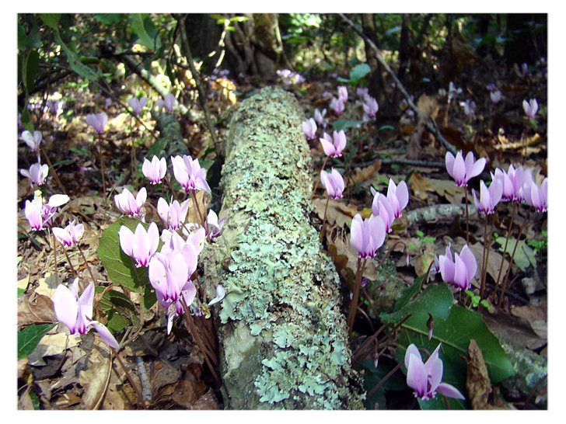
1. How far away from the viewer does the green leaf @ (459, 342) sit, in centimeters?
28.2
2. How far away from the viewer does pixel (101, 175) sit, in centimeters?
57.3
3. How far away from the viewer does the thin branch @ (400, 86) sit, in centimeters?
64.6
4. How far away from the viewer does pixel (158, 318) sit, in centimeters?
33.2
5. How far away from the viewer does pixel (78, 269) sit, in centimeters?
38.2
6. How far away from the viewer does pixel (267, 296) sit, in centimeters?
29.2
